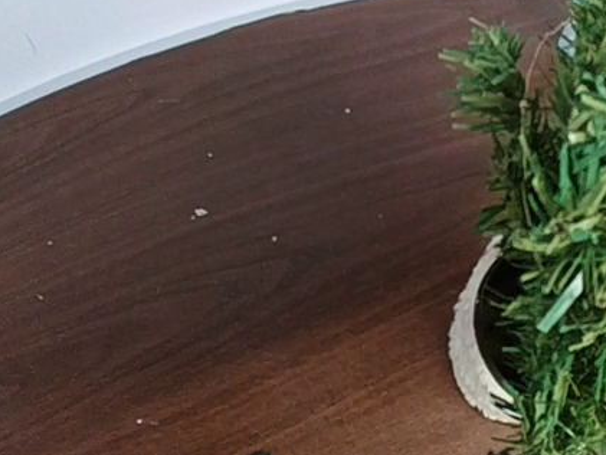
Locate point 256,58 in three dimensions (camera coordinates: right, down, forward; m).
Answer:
(-0.042, -0.145, 0.401)

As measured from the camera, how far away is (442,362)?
0.915 ft

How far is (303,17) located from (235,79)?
0.101 metres

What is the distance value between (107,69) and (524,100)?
1.241 feet

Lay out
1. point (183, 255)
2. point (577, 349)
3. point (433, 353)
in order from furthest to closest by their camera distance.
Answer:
point (183, 255)
point (433, 353)
point (577, 349)

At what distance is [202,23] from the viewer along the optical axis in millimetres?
433

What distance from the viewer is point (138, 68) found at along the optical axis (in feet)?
1.303

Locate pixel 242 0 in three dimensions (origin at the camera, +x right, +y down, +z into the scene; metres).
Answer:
(-0.064, -0.218, 0.434)

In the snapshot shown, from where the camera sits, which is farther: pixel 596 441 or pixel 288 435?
pixel 288 435

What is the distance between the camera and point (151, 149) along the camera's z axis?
1.163 ft

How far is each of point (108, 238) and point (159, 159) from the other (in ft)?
0.232

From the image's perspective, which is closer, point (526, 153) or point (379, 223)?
point (526, 153)

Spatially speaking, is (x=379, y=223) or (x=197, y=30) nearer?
(x=379, y=223)

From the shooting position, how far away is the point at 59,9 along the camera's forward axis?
35.8 centimetres

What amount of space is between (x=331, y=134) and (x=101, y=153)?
0.179 m

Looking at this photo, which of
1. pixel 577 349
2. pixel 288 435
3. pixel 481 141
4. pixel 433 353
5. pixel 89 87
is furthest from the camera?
pixel 89 87

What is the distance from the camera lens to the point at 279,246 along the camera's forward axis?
0.316 m

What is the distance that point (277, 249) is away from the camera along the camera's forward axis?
31.5 centimetres

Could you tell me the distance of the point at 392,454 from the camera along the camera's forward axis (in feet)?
0.831

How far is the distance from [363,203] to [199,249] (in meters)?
0.115

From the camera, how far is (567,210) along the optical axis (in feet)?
0.284

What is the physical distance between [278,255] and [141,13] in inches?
10.43

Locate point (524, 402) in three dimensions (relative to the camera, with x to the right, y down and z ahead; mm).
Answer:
(57, 46, 111)
